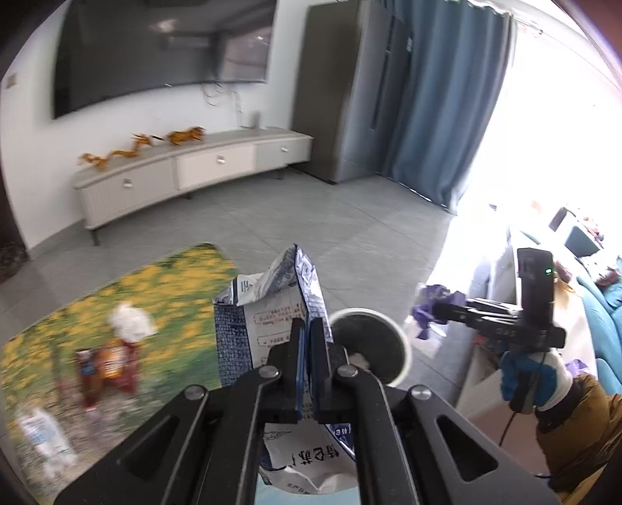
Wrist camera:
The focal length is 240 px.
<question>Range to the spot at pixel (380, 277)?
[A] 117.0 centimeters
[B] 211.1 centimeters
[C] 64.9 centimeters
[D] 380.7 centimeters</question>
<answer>A</answer>
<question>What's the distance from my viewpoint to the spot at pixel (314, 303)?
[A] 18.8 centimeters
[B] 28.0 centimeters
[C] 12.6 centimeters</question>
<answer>C</answer>
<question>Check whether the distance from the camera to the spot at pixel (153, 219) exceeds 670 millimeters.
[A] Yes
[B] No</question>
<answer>A</answer>
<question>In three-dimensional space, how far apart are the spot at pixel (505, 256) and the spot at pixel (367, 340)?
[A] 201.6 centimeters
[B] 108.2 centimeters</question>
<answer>B</answer>
